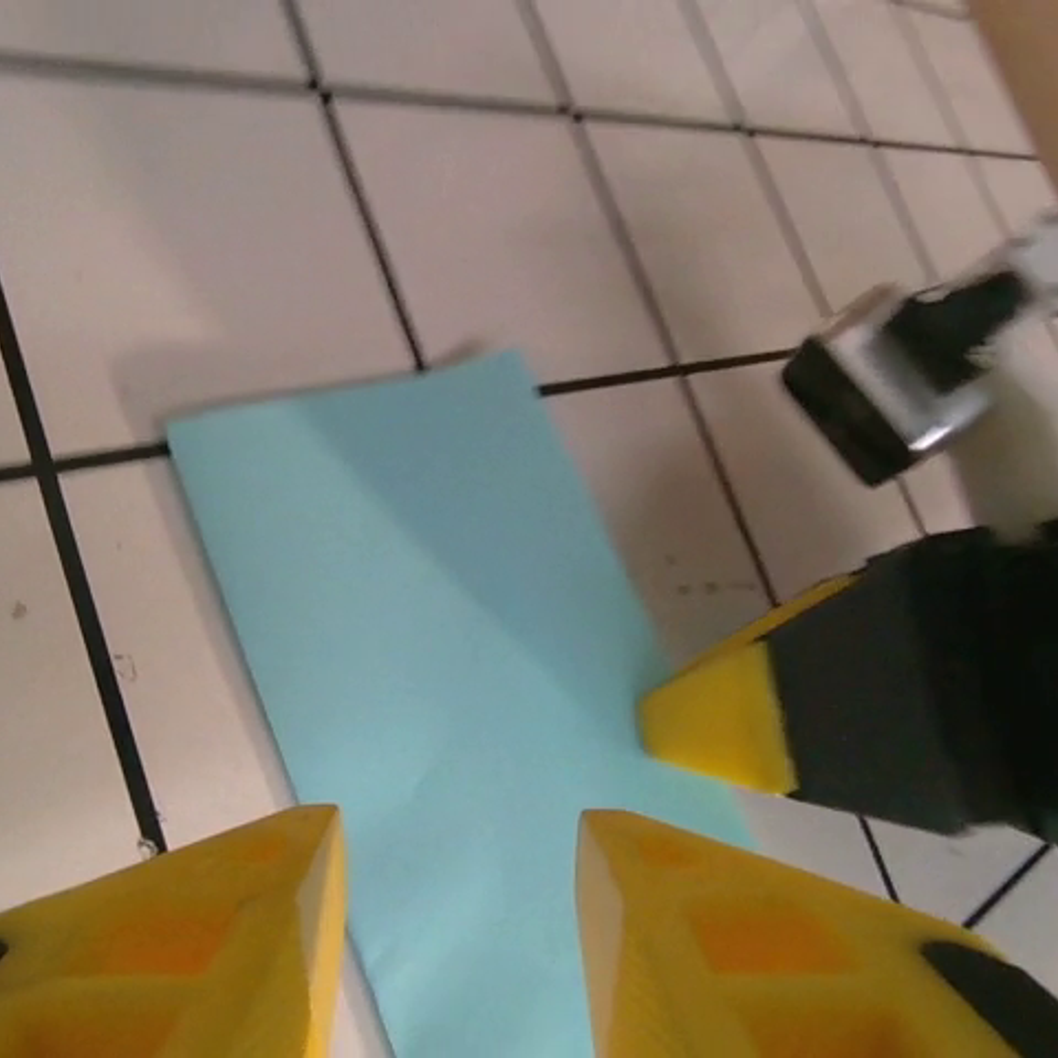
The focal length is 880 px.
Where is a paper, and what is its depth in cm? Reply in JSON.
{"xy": [441, 627], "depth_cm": 21.4}
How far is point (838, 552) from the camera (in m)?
0.304
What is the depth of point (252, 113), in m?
0.233
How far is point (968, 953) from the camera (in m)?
0.063
